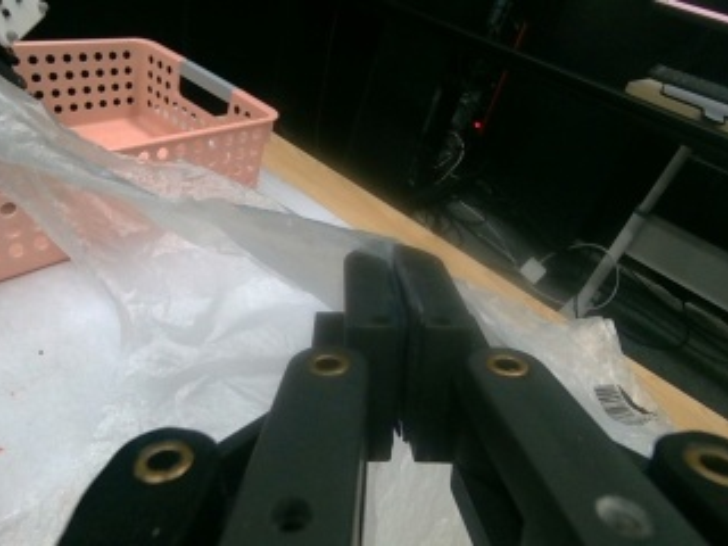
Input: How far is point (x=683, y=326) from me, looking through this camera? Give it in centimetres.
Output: 173.4 centimetres.
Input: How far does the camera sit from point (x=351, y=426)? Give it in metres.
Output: 0.059 metres.
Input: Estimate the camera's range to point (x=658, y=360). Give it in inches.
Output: 61.3 inches.
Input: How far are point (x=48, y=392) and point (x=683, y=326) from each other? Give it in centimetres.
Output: 195.2 centimetres.
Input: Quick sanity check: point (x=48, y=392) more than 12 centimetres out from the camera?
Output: Yes.
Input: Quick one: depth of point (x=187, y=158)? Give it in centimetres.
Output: 36.9 centimetres.
